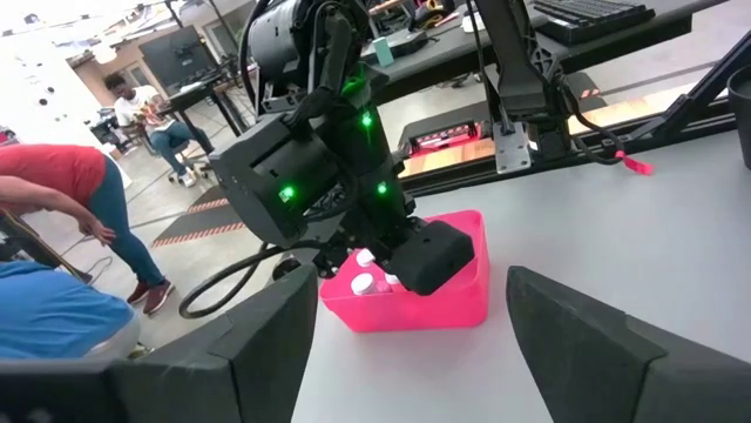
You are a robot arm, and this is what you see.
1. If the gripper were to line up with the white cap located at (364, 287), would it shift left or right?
Pretty sure it's left.
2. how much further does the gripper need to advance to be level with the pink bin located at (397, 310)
The pink bin located at (397, 310) is 0.253m ahead.
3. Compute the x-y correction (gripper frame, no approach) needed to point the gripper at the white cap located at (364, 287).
Shift 0.027m to the left and 0.166m down.
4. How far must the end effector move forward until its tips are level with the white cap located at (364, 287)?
About 0.276m, forward only.
